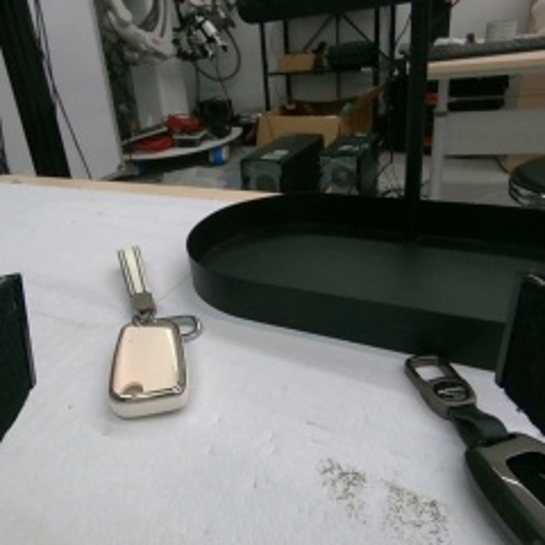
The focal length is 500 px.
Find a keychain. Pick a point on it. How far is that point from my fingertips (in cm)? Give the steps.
Where the fingertips would meet: pixel (249, 300), depth ≈ 11.2 cm
Keychain: pixel (148, 369), depth ≈ 26.0 cm
Forward = object depth − fingertip depth = 26.0 − 11.2 = 14.8 cm
Right of the fingertips ≈ -4.1 cm
Down from the fingertips ≈ 4.5 cm
Distance = √(forward² + right² + down²) = √(14.8² + (-4.1)² + 4.5²) = 16.0 cm
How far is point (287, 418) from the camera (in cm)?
23.8
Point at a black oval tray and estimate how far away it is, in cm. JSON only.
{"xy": [387, 273], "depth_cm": 34.5}
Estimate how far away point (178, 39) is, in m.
3.10
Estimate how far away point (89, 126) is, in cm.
247.0
